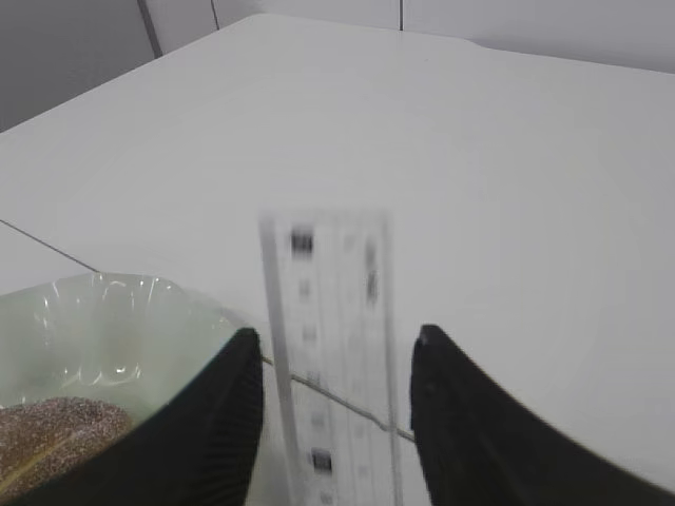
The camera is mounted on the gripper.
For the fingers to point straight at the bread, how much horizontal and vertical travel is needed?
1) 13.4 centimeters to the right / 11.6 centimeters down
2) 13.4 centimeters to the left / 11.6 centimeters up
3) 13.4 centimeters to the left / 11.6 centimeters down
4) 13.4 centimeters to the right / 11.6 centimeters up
3) 13.4 centimeters to the left / 11.6 centimeters down
